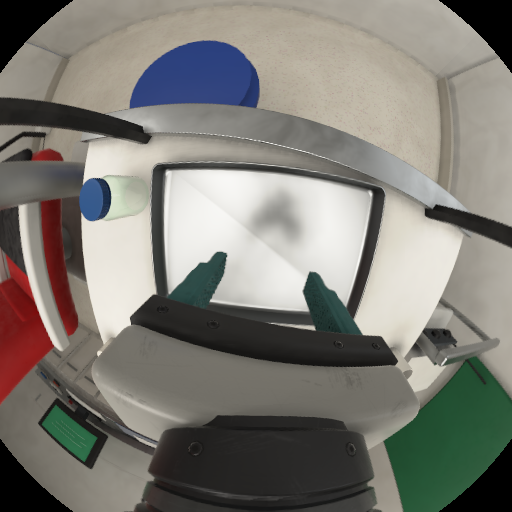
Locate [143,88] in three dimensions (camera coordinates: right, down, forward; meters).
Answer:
(-0.355, -0.528, 0.353)

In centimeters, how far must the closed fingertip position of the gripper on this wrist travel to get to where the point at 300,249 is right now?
10.1

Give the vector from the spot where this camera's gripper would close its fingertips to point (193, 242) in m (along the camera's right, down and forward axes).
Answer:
(-0.103, -0.037, 0.087)

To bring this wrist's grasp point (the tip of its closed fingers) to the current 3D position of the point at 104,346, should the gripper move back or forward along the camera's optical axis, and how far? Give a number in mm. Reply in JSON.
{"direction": "forward", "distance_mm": 143}

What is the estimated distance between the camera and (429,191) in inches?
8.17

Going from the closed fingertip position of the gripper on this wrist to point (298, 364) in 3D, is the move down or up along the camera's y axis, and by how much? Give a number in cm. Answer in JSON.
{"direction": "down", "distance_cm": 2.0}

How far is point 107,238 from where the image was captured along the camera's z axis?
28.3cm

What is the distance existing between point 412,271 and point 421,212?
111mm

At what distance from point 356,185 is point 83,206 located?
0.370 metres

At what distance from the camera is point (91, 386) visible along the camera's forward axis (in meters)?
1.031

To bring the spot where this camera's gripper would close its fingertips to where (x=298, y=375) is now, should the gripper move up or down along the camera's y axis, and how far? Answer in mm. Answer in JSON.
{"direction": "down", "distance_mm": 19}

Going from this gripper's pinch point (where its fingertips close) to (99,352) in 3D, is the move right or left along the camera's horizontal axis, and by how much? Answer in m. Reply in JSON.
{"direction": "left", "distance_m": 0.394}

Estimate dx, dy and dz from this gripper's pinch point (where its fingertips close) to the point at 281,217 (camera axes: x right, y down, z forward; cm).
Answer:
(2.5, -7.0, 7.0)

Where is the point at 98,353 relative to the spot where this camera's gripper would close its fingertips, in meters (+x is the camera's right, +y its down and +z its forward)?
(-0.401, 0.225, 0.126)

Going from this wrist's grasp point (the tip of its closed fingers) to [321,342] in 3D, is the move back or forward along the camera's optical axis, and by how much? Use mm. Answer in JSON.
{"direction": "back", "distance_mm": 118}

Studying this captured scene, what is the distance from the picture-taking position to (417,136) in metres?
0.894

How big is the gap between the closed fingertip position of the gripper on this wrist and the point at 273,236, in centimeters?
9.1

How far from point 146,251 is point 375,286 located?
400 mm

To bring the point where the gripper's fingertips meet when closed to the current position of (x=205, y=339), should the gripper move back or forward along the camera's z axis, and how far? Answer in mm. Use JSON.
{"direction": "back", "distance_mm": 128}
